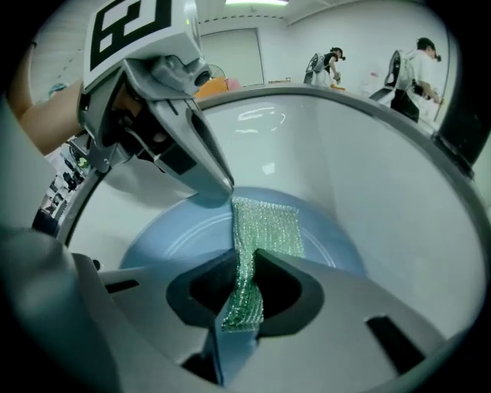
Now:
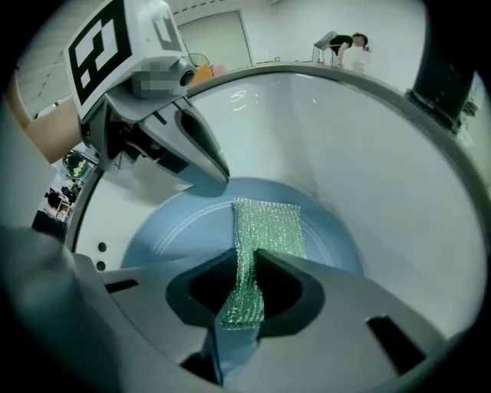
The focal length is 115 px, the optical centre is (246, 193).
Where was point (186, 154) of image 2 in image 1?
moved
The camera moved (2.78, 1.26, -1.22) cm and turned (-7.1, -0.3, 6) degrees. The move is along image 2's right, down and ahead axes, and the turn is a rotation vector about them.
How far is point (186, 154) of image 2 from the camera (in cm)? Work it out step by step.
Same point in image 1: it moved, so can't triangulate
Depth ≈ 10.0 cm
